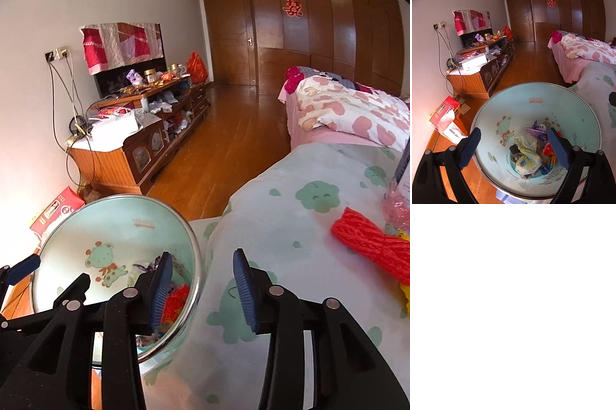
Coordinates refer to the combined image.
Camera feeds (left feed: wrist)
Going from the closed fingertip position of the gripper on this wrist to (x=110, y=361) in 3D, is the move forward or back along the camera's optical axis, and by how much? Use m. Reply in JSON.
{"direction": "back", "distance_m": 0.089}

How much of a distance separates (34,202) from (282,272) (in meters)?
1.259

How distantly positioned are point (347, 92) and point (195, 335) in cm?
132.3

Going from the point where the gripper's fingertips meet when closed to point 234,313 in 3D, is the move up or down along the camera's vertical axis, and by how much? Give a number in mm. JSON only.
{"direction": "down", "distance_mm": 42}

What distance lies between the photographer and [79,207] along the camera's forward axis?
862 millimetres

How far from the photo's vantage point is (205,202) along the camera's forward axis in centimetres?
109.6

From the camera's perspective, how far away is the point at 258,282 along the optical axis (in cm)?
8.2

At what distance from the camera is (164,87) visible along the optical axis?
1.115m

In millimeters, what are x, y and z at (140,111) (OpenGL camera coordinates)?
(-381, 558, -1029)

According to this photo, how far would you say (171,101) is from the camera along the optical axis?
1352mm

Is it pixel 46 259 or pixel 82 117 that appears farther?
pixel 82 117

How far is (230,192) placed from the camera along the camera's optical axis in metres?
1.137

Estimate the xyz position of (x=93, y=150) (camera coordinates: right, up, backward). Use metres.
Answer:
(-0.625, 0.309, -0.932)

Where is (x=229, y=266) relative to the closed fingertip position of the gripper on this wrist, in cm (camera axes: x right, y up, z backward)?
(2.3, -1.3, -2.8)

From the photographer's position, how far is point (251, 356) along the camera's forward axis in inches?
4.01

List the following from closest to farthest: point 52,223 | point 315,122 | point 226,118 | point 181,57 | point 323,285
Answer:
point 323,285
point 315,122
point 52,223
point 226,118
point 181,57

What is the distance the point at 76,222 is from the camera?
241mm

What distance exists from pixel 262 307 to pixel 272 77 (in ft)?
11.412

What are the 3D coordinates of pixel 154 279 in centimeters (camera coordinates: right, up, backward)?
(-2.4, -3.6, -8.7)

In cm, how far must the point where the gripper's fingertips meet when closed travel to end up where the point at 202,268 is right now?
4.9

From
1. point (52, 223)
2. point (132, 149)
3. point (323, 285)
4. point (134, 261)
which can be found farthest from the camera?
point (132, 149)

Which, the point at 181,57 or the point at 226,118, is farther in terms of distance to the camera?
the point at 181,57

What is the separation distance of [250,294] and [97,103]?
1.470 m

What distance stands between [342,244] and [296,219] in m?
0.057

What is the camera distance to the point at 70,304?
60mm

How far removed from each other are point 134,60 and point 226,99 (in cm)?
171.4
